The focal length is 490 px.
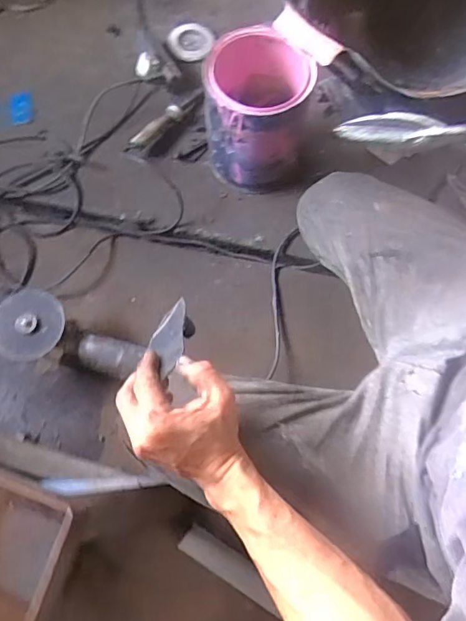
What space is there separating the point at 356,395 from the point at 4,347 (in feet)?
1.58

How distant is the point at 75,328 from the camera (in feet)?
2.40

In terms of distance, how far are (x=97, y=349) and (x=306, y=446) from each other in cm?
36.5

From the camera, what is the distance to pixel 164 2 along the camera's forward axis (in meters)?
0.98

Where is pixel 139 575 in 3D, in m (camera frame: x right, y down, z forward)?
(-0.128, 0.365, 0.672)

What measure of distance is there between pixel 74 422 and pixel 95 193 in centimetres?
39.0

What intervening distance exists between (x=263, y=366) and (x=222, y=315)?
105 millimetres

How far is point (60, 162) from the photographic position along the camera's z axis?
2.815 ft

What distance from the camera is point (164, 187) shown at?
2.734ft

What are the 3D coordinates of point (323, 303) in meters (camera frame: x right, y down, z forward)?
(0.145, -0.010, 0.779)

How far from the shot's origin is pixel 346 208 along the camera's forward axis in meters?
0.63

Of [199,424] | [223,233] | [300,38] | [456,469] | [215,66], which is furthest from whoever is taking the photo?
[223,233]

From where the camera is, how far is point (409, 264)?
57.3cm

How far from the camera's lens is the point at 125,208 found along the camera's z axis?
84.2cm

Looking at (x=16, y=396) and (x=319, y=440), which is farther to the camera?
(x=16, y=396)

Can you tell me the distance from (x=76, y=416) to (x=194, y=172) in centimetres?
45.5

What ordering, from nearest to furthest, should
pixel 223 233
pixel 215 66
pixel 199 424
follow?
1. pixel 199 424
2. pixel 215 66
3. pixel 223 233

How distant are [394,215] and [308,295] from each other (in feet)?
0.74

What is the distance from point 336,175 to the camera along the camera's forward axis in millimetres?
671

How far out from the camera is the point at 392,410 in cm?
50.5

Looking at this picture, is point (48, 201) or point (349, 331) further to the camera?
point (48, 201)

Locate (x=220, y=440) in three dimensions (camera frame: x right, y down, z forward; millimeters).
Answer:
(-10, 107, 400)
